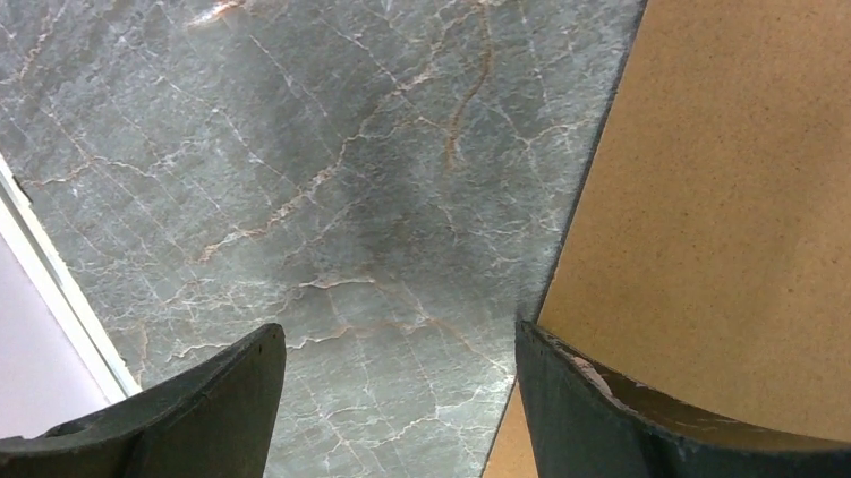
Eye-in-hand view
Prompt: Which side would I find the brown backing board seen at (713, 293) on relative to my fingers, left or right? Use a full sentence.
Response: Relative to the end effector, the brown backing board seen at (713, 293) falls on the right.

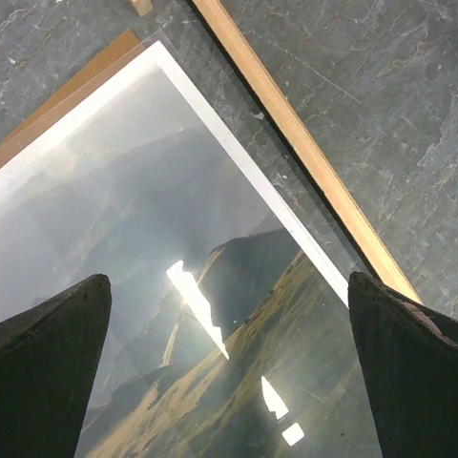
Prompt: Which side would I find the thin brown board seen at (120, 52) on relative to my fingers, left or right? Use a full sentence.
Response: Relative to the end effector, the thin brown board seen at (120, 52) falls on the left.

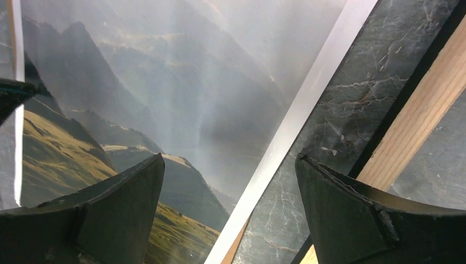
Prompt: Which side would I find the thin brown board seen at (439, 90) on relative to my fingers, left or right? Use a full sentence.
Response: Relative to the end effector, the thin brown board seen at (439, 90) falls on the right.

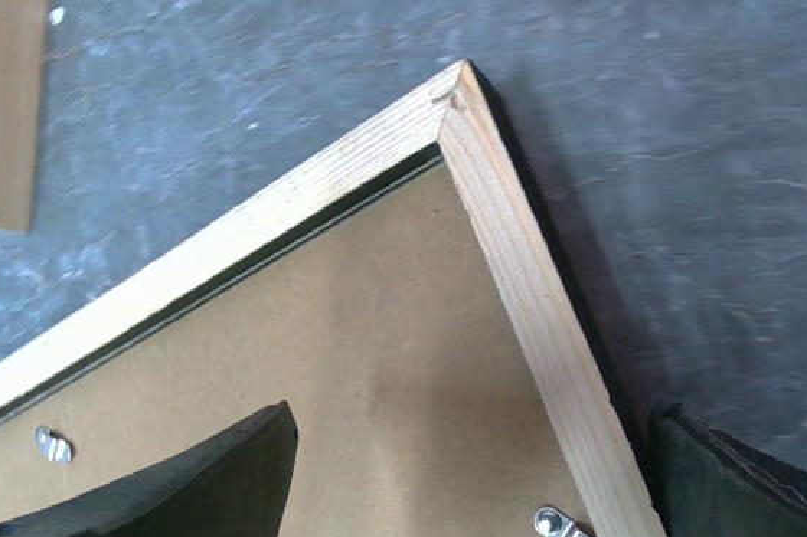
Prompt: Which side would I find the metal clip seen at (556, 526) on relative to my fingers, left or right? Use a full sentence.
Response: Relative to the end effector, the metal clip seen at (556, 526) falls on the right.

